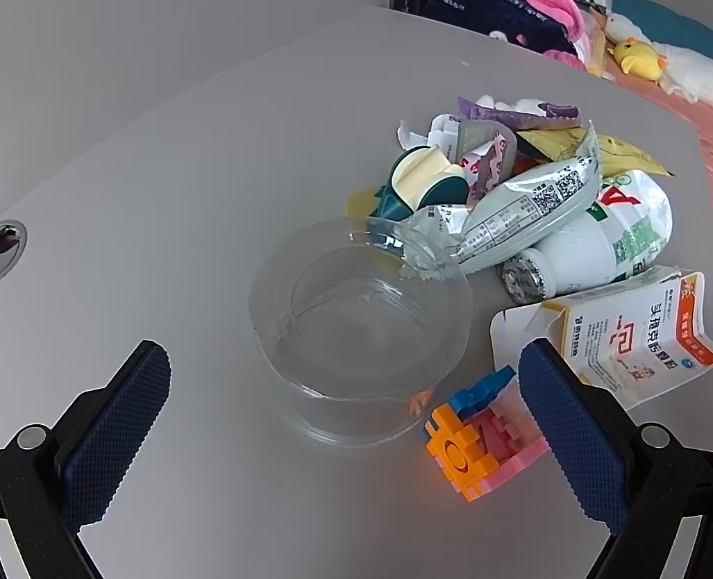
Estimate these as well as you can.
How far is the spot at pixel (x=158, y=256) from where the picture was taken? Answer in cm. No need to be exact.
24 centimetres.
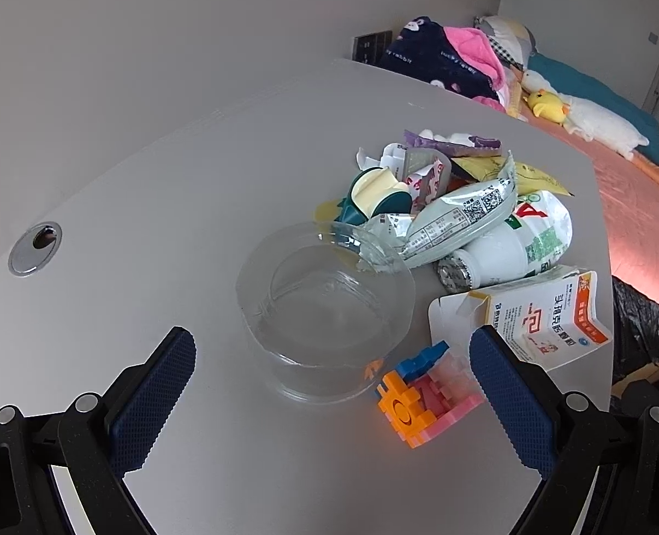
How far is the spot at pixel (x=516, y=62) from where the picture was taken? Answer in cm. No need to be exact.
139 centimetres.
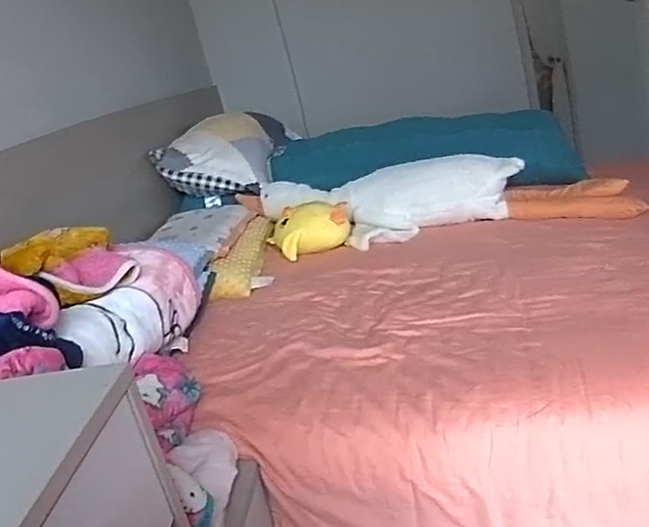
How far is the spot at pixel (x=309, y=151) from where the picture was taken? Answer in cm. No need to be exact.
205 centimetres.
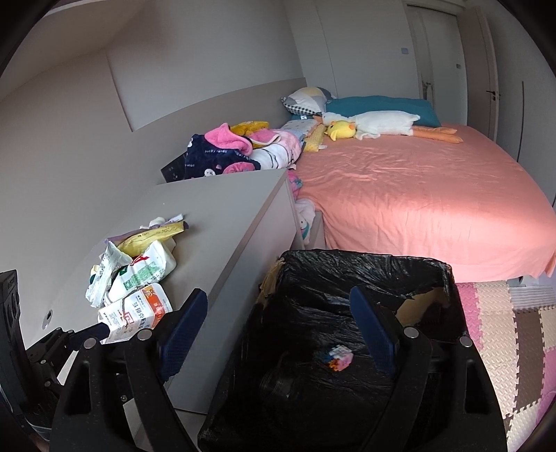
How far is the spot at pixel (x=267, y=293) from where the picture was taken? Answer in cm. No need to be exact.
36 centimetres.
